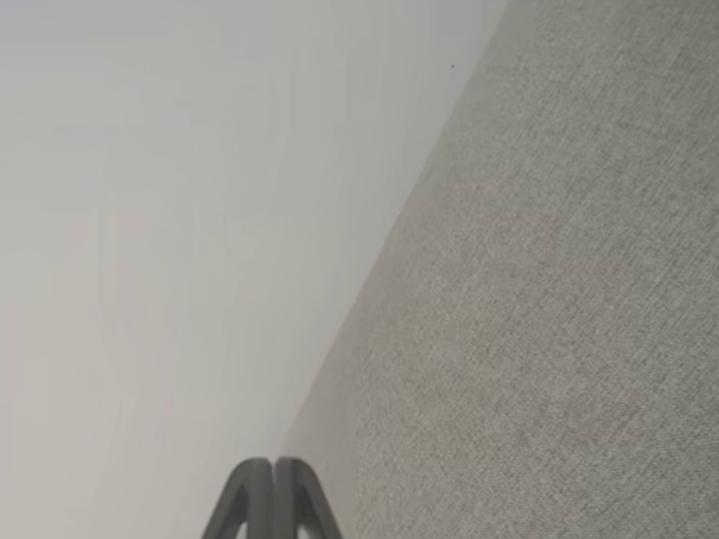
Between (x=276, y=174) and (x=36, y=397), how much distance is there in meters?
0.312

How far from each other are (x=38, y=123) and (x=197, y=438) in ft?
1.101

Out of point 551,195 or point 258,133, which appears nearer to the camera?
point 551,195

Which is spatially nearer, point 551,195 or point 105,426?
point 551,195

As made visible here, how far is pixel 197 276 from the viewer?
0.612m

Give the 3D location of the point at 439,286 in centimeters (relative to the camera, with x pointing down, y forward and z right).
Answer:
(0.8, 31.6, 3.5)

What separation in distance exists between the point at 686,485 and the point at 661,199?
85 mm

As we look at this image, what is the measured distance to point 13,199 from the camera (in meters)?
0.546

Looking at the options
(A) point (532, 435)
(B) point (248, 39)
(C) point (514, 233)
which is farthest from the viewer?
(B) point (248, 39)

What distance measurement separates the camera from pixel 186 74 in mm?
548

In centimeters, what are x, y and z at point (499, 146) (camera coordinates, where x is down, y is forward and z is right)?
(-5.2, 31.9, 5.9)

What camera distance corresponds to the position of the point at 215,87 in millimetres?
556

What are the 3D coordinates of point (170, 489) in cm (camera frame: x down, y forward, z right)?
(23.4, 69.6, -20.0)

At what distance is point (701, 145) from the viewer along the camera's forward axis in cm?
21.2

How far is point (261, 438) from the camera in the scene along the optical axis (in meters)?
0.690

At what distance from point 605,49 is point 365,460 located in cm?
19.3

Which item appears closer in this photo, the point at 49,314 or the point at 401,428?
the point at 401,428

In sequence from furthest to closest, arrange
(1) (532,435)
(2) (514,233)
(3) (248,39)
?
(3) (248,39), (2) (514,233), (1) (532,435)

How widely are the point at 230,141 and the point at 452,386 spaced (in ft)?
1.192

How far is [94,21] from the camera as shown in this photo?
1.694ft

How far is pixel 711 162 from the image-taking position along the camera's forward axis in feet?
0.677

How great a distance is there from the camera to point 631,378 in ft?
0.655

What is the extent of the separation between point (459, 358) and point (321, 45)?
35.8 centimetres
